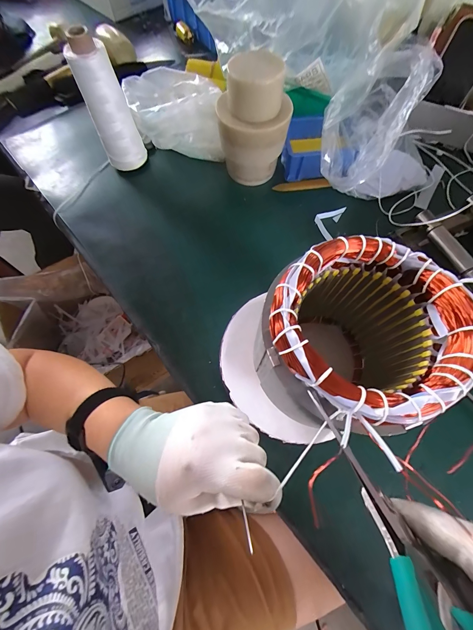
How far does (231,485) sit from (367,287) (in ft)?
0.666

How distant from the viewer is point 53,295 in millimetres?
760

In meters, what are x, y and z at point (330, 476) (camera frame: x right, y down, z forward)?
(0.106, 0.182, 0.286)

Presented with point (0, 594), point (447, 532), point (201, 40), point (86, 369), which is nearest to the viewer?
point (447, 532)

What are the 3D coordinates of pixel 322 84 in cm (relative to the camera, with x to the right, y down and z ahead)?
(13.7, -36.4, 40.1)

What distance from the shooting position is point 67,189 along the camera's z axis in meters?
0.457

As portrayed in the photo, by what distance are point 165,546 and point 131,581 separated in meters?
0.093

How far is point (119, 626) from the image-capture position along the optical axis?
8.55 inches

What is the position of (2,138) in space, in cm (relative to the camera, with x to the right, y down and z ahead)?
(-44.8, -33.6, 48.5)

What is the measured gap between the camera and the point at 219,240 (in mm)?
461

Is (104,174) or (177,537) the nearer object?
(177,537)

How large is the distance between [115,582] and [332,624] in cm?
104.6

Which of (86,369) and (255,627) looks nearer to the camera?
(86,369)

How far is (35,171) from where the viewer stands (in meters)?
0.463

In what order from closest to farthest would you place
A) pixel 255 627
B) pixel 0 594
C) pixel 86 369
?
pixel 0 594, pixel 86 369, pixel 255 627

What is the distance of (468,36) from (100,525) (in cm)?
82.7

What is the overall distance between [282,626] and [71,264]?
2.987 ft

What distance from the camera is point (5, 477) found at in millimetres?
204

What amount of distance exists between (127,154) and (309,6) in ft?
1.136

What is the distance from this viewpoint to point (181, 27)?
1.945 feet

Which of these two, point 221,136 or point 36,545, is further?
point 221,136

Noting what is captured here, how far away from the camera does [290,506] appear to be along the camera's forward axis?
284 mm

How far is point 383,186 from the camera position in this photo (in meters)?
0.432
